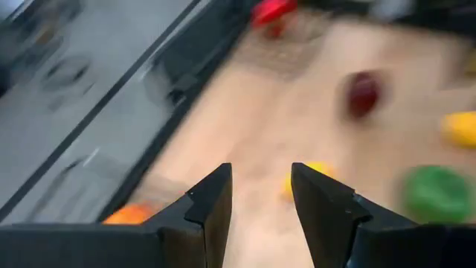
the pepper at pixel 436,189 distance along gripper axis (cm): 15.8
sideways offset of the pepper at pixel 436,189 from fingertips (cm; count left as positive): -23.2
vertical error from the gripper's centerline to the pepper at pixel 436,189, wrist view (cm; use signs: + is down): 10.6
